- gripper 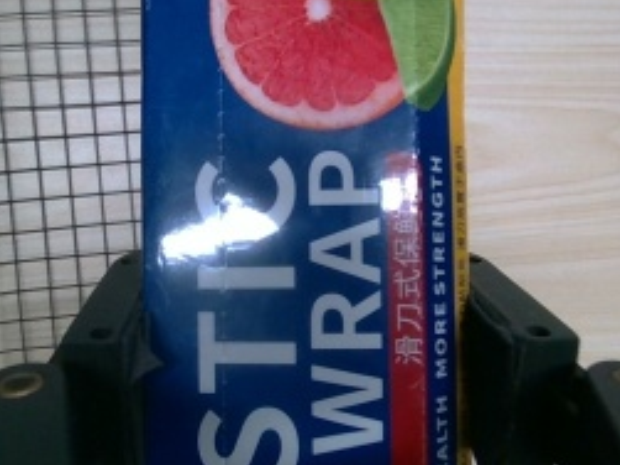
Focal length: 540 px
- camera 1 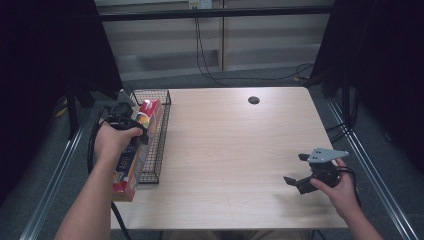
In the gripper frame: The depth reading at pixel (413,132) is 0.071 metres.
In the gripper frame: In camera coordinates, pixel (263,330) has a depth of 0.067 metres.
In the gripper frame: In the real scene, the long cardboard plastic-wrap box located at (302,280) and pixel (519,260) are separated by 0.227 metres, point to point.
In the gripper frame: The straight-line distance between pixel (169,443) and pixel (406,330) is 0.034 metres.
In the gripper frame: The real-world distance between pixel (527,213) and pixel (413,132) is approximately 0.220 metres.
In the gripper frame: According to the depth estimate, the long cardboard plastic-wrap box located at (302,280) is 0.068 metres from the camera.
